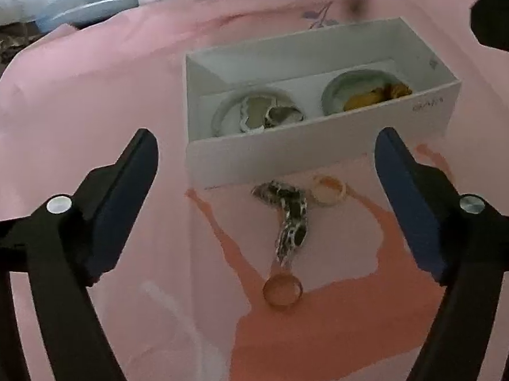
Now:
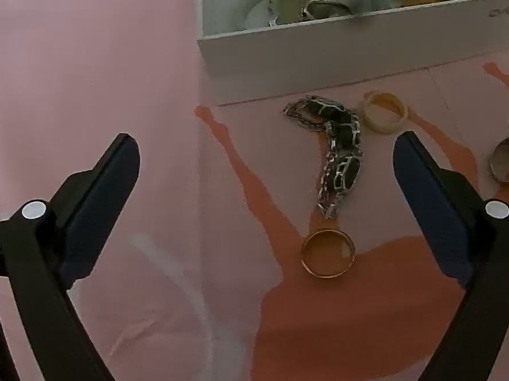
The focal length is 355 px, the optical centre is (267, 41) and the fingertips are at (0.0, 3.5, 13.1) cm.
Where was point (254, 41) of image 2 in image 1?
[228, 143]
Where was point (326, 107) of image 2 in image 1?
[281, 189]
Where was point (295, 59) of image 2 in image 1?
[257, 155]
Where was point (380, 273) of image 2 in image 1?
[322, 306]
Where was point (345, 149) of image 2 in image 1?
[295, 218]
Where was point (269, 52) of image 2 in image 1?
[240, 150]
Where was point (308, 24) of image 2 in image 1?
[268, 131]
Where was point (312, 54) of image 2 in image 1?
[269, 151]
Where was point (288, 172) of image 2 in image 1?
[254, 235]
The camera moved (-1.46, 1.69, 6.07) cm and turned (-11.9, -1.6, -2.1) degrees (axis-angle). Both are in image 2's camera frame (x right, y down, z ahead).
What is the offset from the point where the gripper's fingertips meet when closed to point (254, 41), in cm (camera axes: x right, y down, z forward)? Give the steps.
Same point in image 1: (228, 143)
Lens distortion: too large to triangulate
Estimated depth ~ 14.4 cm
Right of the camera = (x - centre x) * depth / focal length = (254 - 267) * 14.4 / 355 = -0.5 cm
Down from the camera = (y - centre y) * depth / focal length = (41 - 41) * 14.4 / 355 = 0.0 cm
From the fingertips = (right, down, depth) - fingertips = (-0.5, 0.0, 14.4) - (0.0, 3.5, 13.1) = (-0.5, -3.5, 1.3) cm
Between the fingers? no
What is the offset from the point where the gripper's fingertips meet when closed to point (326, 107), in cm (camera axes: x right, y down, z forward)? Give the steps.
Same point in image 1: (281, 189)
Lens distortion: small
With the camera's turn undone = (281, 189) rotated by (11.9, 1.6, 2.1) degrees = (286, 109)
Shift in x = 286 - 326 = -40 px
Pixels from centre = 286 - 267 = 19 px
Depth = (focal length * move right - pixels from centre * move ahead) / shift = (355 * (-1.46) - 19 * 6.07) / (-40) = (-518.3 - 115.33) / (-40) = -633.63 / (-40) = 15.8 cm
Right of the camera = (x - centre x) * depth / focal length = (326 - 267) * 15.8 / 355 = 2.6 cm
Down from the camera = (y - centre y) * depth / focal length = (107 - 41) * 15.8 / 355 = 2.9 cm
From the fingertips = (right, down, depth) - fingertips = (2.6, 2.9, 15.8) - (0.0, 3.5, 13.1) = (2.6, -0.6, 2.7) cm
Between the fingers? no
